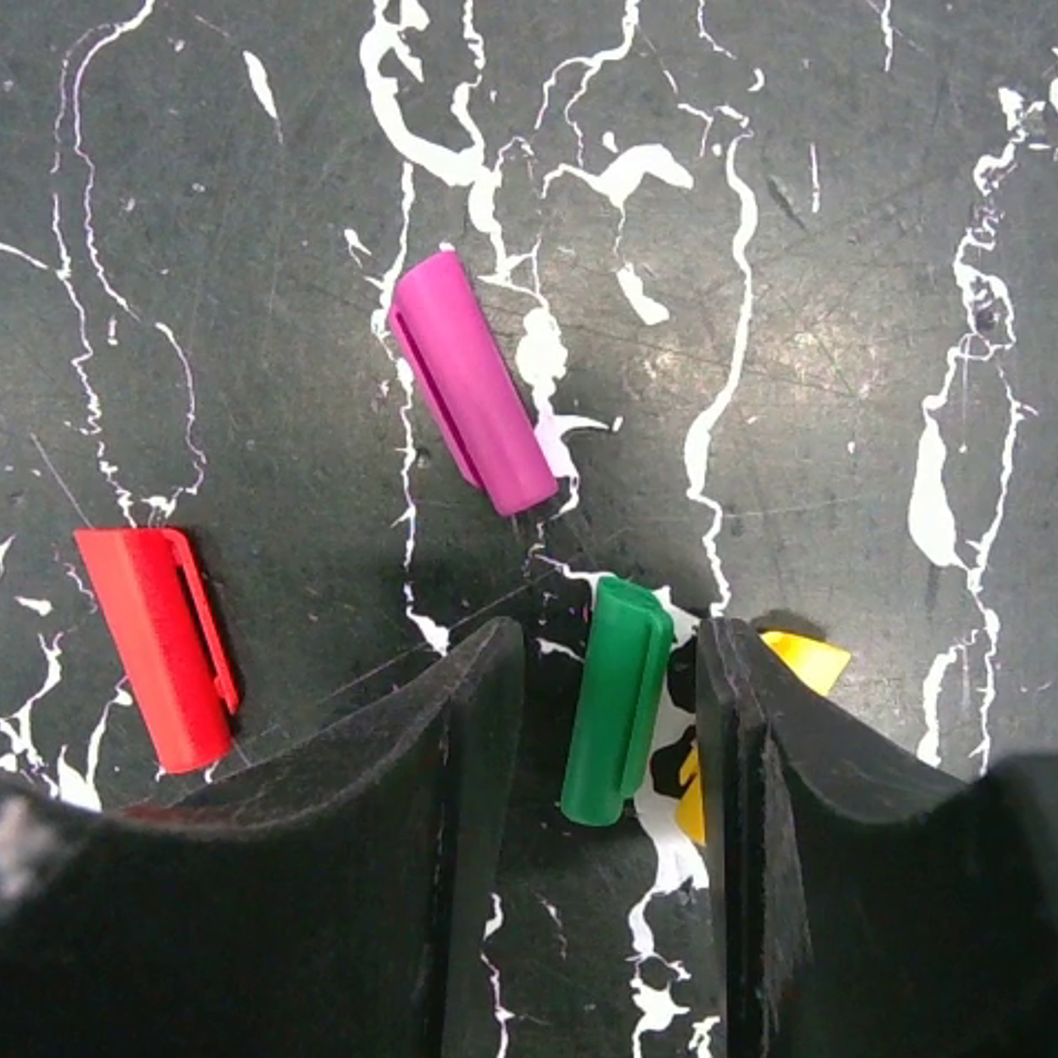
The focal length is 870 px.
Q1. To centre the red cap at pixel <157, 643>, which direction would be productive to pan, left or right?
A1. left

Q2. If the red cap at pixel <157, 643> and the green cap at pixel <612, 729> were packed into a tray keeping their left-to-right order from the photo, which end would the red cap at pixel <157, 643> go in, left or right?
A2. left

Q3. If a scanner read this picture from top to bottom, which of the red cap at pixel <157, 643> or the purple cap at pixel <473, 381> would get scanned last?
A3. the red cap

